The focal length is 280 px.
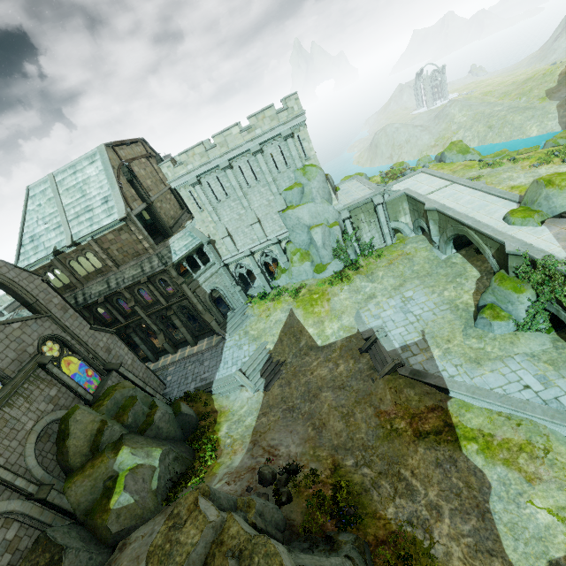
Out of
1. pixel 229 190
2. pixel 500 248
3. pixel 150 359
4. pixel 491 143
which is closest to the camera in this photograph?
pixel 500 248

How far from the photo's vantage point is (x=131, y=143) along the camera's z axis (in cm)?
3172

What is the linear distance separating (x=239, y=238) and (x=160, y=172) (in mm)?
15755

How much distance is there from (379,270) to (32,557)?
1132 inches

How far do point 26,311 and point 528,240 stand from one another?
189 ft

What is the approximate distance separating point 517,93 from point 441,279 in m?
68.6

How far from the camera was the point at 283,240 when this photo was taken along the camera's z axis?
3038 centimetres

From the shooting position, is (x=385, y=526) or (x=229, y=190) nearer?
(x=385, y=526)

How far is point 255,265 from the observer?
31297 mm

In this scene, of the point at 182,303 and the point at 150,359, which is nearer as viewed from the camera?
the point at 182,303

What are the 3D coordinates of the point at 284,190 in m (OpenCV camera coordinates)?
(0.13, -9.03, 27.64)

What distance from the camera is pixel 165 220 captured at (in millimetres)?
31469

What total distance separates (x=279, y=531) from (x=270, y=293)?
21975 mm

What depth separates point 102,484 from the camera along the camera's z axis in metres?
15.3

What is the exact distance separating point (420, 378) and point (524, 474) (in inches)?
235

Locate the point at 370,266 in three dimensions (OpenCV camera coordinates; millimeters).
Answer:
(9080, -1705, 29500)

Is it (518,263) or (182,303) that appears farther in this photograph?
(182,303)

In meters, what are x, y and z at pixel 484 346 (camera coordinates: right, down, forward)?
(12.44, 3.91, 17.50)

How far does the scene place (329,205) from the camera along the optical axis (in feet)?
90.7

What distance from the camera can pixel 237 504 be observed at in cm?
1300

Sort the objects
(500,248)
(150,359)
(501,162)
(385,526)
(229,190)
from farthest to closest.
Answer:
(501,162), (150,359), (229,190), (500,248), (385,526)

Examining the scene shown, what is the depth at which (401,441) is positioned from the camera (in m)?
16.4

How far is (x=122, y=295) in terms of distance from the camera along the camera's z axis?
28.3m
